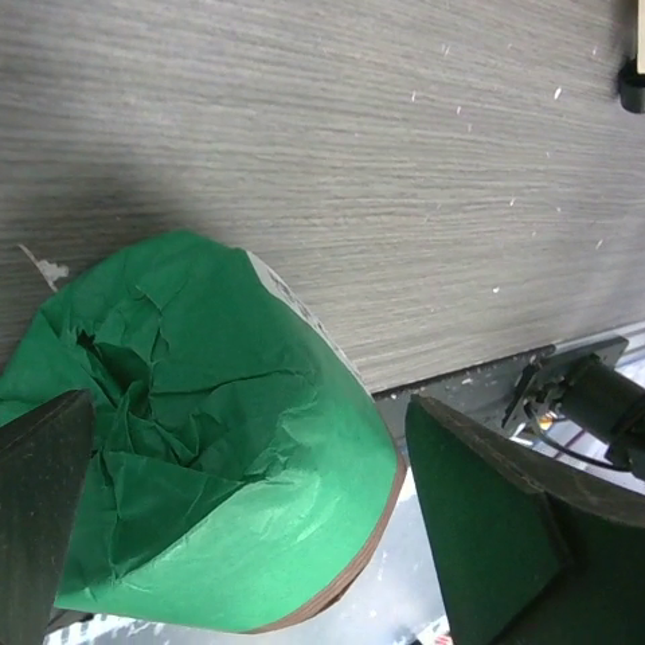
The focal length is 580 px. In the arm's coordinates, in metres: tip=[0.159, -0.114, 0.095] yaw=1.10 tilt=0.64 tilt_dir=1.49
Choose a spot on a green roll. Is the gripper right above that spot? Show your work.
Green roll: pixel (247, 473)
Where the gripper would land: (245, 395)
Error right in the picture ≈ -0.011 m
Error up in the picture ≈ -0.007 m
Picture right, in the arm's axes = (cos(yaw), sin(yaw)) = (cos(1.10), sin(1.10)) = (0.454, 0.891)
Picture up, in the arm's axes = (-sin(yaw), cos(yaw)) = (-0.891, 0.454)
Move = error right × picture right + error up × picture up = -0.011 × (0.454, 0.891) + (-0.007) × (-0.891, 0.454) = (0.001, -0.013) m
Target = tip + move = (0.159, -0.114) + (0.001, -0.013) = (0.160, -0.127) m
Distance to move = √(0.001² + (-0.013)²) = 0.013 m
Lined up (within 0.02 m)? 0.013 < 0.02, so yes
